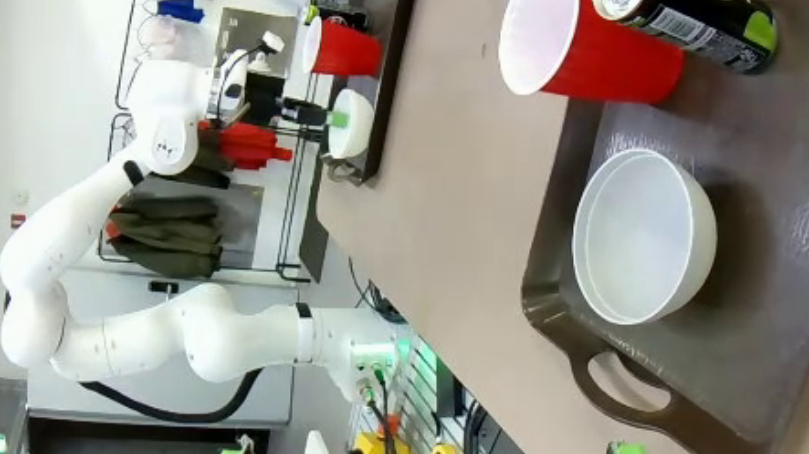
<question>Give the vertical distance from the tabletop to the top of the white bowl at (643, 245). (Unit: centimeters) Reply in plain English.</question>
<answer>It reaches 5.7 centimeters.</answer>
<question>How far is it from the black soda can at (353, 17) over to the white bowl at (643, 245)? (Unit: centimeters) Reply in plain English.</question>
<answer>Approximately 82.7 centimeters.</answer>
